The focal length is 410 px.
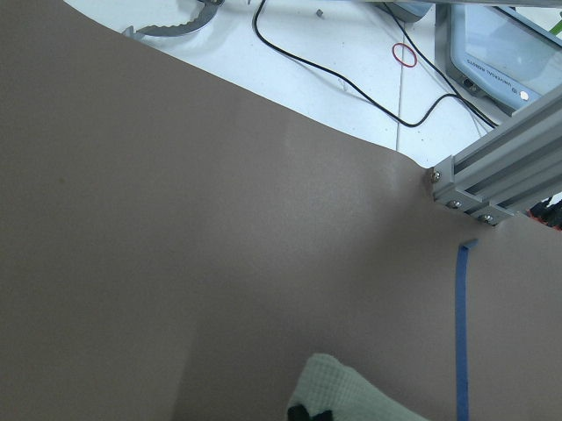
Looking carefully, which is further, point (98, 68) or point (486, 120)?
point (486, 120)

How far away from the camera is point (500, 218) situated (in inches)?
13.09

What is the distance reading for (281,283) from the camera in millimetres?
252

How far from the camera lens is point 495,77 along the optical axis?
0.598 meters

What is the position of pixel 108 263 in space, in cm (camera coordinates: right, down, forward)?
(-9.2, 2.7, 21.7)

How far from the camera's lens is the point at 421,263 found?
0.302 meters

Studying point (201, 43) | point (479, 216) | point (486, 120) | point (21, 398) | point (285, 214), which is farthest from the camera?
point (486, 120)

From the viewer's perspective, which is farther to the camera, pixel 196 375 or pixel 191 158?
pixel 191 158

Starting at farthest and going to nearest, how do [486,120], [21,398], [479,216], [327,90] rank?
[486,120] > [327,90] > [479,216] > [21,398]

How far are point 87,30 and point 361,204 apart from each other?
0.727ft

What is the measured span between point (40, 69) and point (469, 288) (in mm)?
328

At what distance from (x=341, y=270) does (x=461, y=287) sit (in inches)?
4.09

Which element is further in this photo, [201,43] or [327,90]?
[327,90]

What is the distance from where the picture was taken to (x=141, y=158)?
9.78 inches

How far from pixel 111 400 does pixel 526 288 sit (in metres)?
0.317

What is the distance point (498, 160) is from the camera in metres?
0.278

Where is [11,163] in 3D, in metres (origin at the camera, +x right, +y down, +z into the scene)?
(-0.144, -0.026, 0.218)

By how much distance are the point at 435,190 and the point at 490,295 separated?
9.1 cm

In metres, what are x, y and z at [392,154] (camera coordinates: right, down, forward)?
(0.090, -0.047, 0.331)

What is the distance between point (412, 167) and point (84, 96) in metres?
0.245

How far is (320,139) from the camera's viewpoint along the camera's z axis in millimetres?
311

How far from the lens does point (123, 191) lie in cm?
23.6

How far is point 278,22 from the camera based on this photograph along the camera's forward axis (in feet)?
1.654
